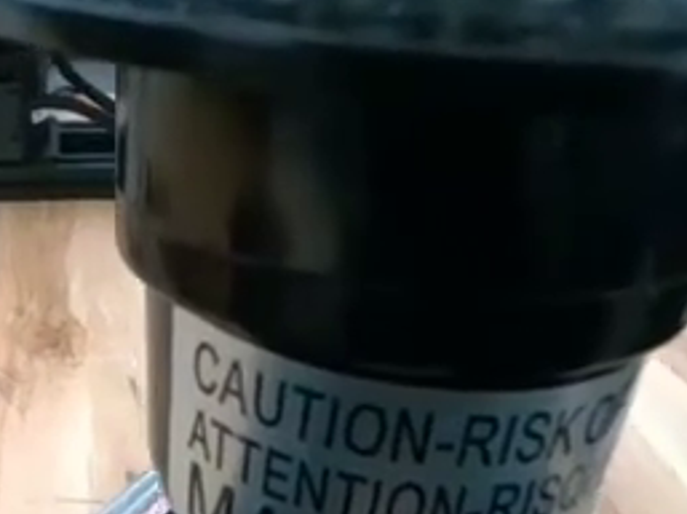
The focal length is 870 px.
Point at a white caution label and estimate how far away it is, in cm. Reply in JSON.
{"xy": [394, 496], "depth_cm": 6.0}
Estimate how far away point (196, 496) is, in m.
0.067
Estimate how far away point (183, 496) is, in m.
0.068
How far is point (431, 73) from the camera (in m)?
0.046
